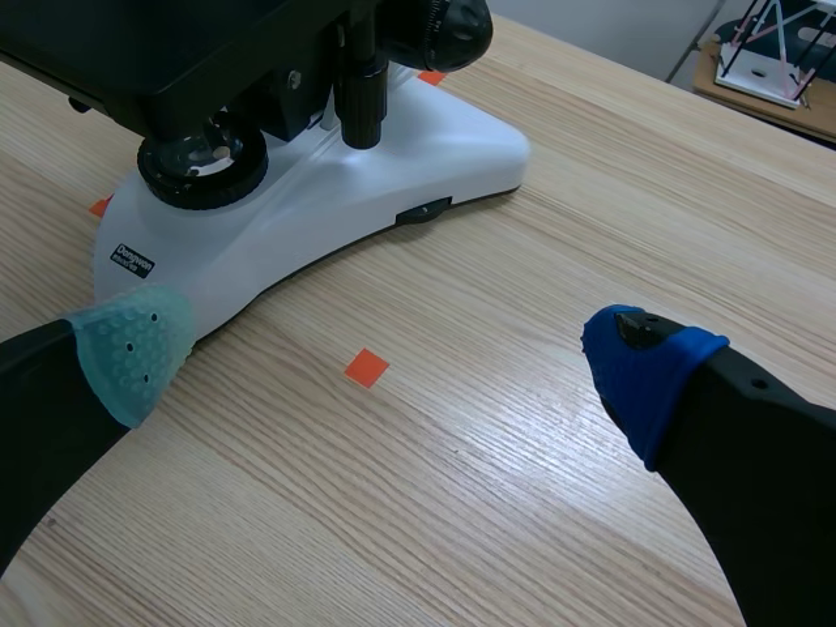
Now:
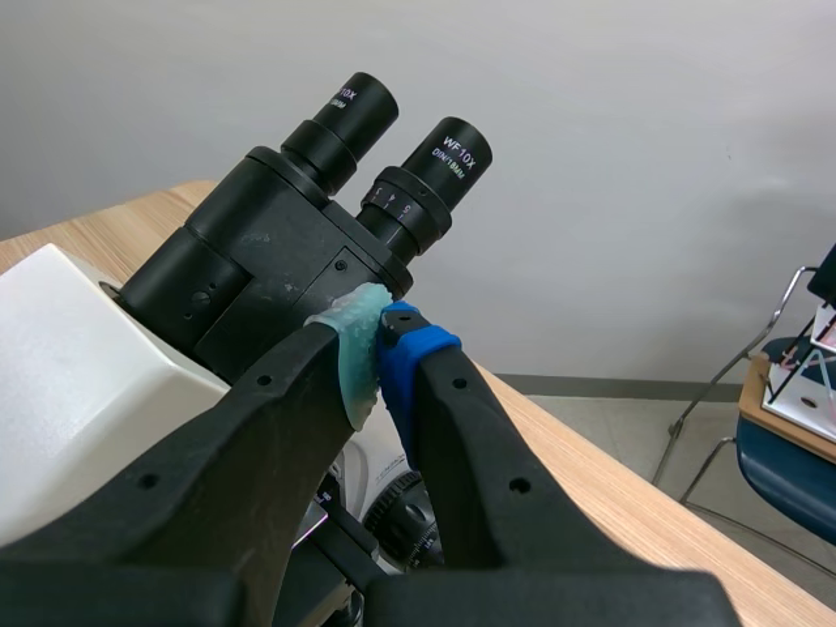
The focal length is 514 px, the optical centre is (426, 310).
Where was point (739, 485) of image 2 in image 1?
hidden
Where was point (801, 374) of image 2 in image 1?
[749, 49]
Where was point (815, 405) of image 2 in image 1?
[764, 75]
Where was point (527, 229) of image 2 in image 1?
out of view
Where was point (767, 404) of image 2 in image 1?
[720, 78]
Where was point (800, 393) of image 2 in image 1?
[750, 66]
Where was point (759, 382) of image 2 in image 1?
[711, 62]
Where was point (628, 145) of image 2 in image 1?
out of view
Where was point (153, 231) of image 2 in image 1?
out of view
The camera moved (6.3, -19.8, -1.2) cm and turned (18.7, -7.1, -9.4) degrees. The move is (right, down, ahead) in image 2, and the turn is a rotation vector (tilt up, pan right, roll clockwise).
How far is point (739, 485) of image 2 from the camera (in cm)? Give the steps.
In image 1: hidden, so can't triangulate
Estimated depth ≈ 136.6 cm
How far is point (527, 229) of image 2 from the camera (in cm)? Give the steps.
In image 1: out of view, so can't triangulate
Estimated depth ≈ 115.8 cm
